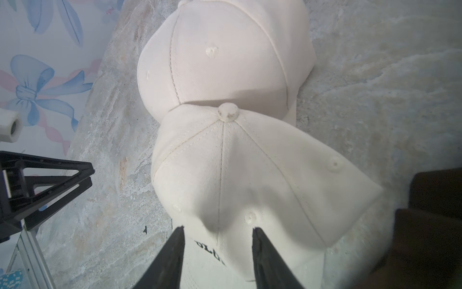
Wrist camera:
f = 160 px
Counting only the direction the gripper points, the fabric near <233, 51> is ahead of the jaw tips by 70 mm.
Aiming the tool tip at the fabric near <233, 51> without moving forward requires 8 mm to the right and 91 mm up.
